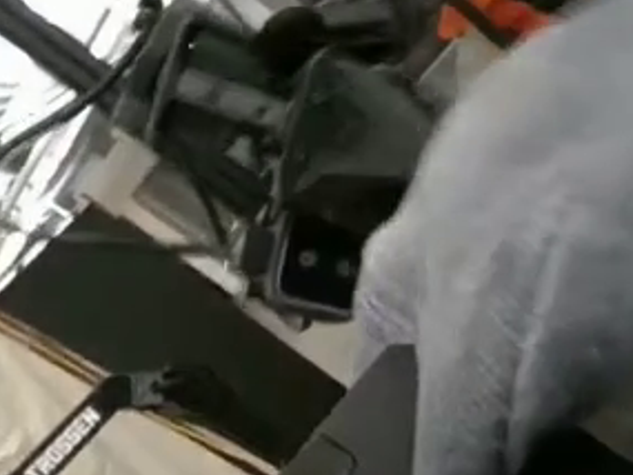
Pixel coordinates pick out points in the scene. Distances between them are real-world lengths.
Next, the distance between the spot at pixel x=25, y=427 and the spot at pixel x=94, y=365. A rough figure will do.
around 0.4 m
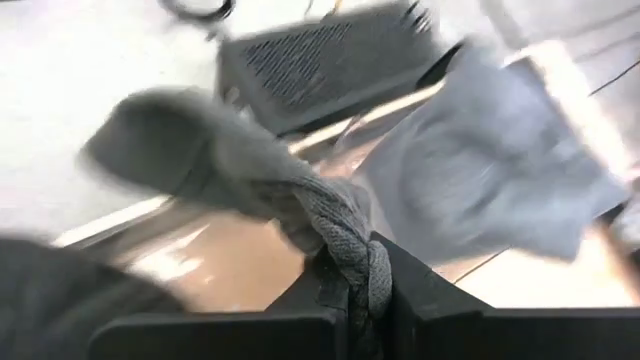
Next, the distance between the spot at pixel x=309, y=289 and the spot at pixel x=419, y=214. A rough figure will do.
around 0.2 m
